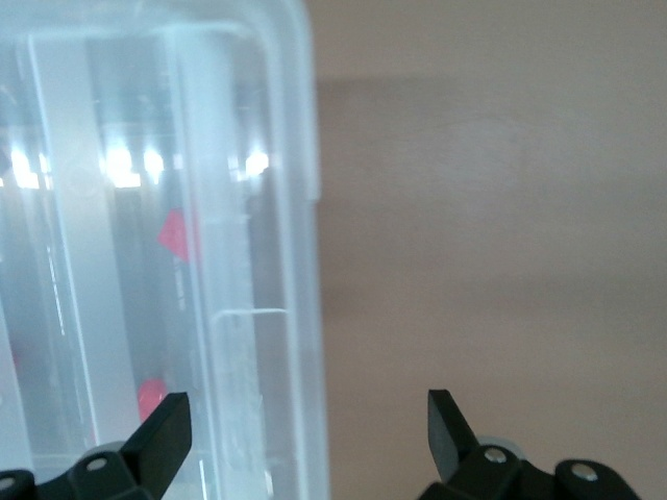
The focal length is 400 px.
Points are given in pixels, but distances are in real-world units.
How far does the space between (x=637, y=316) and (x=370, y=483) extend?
304 mm

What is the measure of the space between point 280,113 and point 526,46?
21.3 cm

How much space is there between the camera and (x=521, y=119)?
343mm

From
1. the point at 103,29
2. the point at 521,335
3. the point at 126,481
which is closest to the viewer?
the point at 126,481

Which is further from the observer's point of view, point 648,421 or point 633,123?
point 648,421

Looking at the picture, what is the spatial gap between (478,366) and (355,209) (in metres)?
0.191

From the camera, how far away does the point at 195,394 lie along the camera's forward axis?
0.373m

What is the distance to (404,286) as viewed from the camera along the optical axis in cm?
37.1

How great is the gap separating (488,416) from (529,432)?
46 mm

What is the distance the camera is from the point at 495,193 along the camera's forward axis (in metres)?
0.355

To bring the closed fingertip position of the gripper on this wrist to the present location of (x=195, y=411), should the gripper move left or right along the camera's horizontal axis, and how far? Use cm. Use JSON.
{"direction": "left", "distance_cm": 12.1}

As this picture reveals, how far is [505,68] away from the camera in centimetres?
33.6

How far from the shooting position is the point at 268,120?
34.5 centimetres

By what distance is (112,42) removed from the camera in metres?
0.322

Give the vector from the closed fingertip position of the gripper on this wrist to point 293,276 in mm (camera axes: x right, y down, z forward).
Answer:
(-28, -37, 206)

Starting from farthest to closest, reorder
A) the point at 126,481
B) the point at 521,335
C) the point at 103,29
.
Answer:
the point at 521,335, the point at 103,29, the point at 126,481

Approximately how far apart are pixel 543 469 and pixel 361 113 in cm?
39.0

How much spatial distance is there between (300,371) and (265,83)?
0.262 m

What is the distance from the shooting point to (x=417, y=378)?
0.387 meters

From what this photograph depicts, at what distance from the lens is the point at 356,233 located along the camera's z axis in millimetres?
362

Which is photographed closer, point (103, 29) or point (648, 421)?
point (103, 29)

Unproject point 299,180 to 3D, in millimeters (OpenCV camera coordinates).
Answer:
(-32, -62, 354)

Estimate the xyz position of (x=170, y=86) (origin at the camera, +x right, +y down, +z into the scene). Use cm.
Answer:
(-13.7, -13.6, 33.0)

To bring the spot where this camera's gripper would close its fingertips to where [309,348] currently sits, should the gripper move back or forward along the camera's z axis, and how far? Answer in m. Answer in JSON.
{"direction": "forward", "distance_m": 0.219}

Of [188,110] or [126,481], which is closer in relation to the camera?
[126,481]

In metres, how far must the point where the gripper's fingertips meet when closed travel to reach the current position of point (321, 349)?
0.221

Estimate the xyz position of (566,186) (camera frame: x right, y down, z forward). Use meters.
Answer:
(0.203, -0.057, 0.353)
